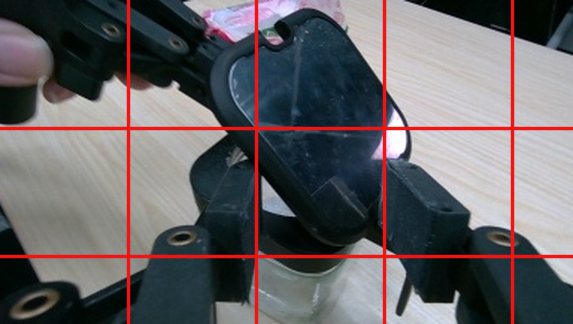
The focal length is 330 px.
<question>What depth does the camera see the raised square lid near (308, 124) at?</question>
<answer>Roughly 12.6 centimetres</answer>
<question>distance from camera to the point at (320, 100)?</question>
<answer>Roughly 13.2 centimetres</answer>
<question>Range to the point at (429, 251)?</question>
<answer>Roughly 7.2 centimetres</answer>
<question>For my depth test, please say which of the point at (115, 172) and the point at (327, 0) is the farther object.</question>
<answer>The point at (327, 0)</answer>
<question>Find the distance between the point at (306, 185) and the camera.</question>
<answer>Roughly 11.7 centimetres</answer>
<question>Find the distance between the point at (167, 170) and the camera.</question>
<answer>Roughly 24.6 centimetres</answer>
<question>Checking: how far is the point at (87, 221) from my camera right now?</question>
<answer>Roughly 21.2 centimetres</answer>
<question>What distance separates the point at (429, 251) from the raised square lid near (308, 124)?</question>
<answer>Roughly 6.8 centimetres</answer>
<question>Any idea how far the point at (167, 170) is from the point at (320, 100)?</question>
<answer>Roughly 15.6 centimetres</answer>
